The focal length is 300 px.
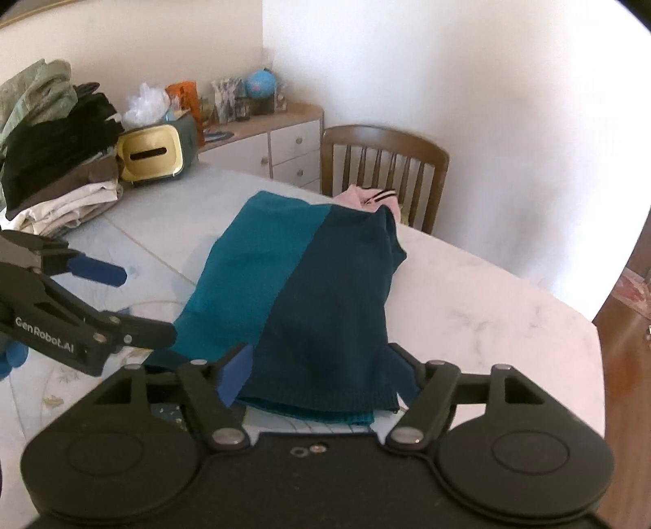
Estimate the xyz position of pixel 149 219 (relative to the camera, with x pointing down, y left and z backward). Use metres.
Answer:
(-0.109, 0.315, -0.488)

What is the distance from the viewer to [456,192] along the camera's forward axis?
3.046 feet

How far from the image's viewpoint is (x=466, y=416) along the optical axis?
0.701 ft

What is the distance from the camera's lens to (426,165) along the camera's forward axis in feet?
2.83

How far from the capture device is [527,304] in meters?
0.33

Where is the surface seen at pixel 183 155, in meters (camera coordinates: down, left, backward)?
(-0.259, 0.287, -0.551)

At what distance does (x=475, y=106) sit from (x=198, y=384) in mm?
992

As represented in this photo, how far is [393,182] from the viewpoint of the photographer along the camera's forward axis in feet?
3.10

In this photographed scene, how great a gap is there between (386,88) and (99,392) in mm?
1073

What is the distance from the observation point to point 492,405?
63 mm

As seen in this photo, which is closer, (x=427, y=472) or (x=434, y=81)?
(x=427, y=472)

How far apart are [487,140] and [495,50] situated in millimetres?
303

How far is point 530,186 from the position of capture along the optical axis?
0.76 m

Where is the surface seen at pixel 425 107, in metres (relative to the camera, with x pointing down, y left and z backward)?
(-0.552, -0.340, -0.822)

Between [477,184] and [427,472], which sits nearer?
[427,472]

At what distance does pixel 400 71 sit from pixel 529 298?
0.83 m

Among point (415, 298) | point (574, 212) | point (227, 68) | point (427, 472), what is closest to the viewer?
point (427, 472)

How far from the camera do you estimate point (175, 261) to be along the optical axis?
39.0 centimetres

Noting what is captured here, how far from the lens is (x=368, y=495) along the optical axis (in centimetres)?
4.1

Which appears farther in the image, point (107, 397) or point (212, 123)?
point (212, 123)

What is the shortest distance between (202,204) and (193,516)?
1.824 feet

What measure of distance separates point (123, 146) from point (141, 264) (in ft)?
1.06

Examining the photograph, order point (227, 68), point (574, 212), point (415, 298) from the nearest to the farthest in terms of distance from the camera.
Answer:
point (415, 298) < point (574, 212) < point (227, 68)
